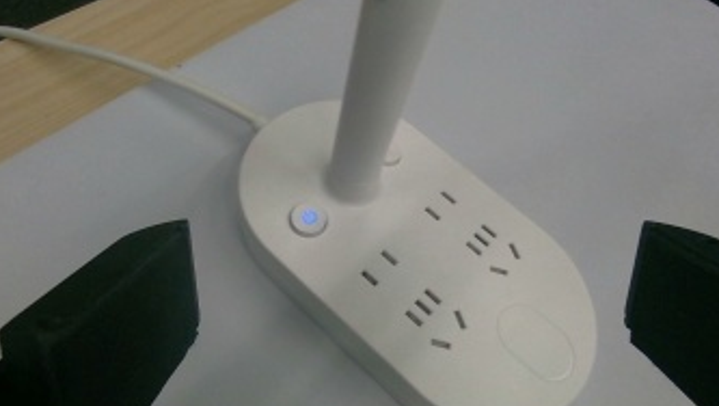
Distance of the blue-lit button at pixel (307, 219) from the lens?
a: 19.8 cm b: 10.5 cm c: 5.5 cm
a
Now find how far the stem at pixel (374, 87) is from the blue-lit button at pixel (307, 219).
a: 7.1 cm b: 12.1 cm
a
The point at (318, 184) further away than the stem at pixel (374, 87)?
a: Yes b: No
a
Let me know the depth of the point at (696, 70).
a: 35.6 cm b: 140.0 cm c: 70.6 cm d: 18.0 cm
a
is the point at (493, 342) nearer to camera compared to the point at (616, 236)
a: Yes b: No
a
